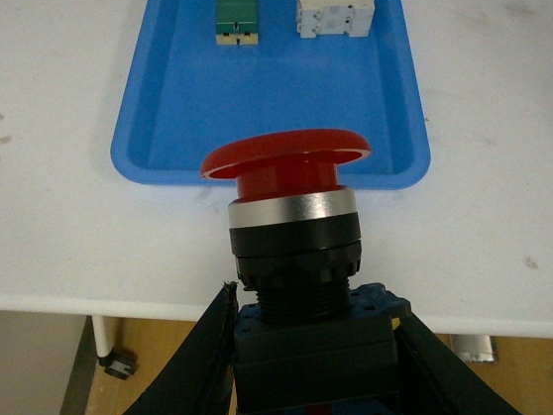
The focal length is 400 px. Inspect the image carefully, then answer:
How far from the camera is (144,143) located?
35.0 centimetres

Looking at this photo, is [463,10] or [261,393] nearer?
[261,393]

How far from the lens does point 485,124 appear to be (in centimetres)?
38.4

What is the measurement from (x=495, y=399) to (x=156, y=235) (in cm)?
29.3

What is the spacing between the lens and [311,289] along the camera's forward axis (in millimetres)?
81

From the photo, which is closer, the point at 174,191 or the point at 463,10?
the point at 174,191

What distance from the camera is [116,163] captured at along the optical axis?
31.7cm

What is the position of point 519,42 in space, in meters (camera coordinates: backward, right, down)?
(-0.434, 0.266, -0.181)

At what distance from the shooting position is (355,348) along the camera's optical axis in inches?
3.04

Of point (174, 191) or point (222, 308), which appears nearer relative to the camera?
point (222, 308)

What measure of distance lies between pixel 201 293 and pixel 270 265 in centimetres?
23.8

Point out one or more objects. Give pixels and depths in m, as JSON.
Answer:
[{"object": "blue tray", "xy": [269, 109], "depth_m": 0.384}, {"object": "button", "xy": [284, 154], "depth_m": 0.079}]

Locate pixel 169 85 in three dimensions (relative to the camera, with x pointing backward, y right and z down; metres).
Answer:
(-0.394, -0.107, -0.123)

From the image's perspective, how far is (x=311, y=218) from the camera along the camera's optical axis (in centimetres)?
8.1

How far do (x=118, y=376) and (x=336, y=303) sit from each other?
42.45 inches

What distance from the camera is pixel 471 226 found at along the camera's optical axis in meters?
0.336

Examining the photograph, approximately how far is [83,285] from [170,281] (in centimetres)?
6.9

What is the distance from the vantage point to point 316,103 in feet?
1.276
